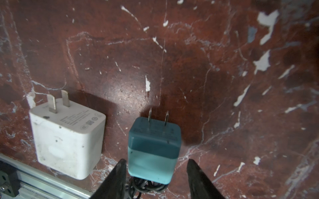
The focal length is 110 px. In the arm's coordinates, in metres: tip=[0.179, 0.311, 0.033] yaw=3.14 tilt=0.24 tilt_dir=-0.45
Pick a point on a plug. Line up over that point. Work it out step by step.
Plug: pixel (154, 146)
Spot straight below the gripper: (154, 164)
Offset right in the picture ≈ 0.001 m
Offset up in the picture ≈ 0.021 m
Picture right, in the arm's axes = (cos(yaw), sin(yaw)) = (cos(3.14), sin(3.14)) = (-1.000, 0.002)
Picture up, in the arm's axes = (-sin(yaw), cos(yaw)) = (-0.002, -1.000)
Move = offset right × picture right + offset up × picture up = 0.001 × (-1.000, 0.002) + 0.021 × (-0.002, -1.000) = (-0.001, -0.021) m
New position = tip + move = (0.179, 0.311) + (-0.001, -0.021) = (0.178, 0.290) m
Distance to move = √((-0.001)² + (-0.021)²) = 0.021 m
Lined up already (within 0.02 m)? 0.021 ≥ 0.02, so no
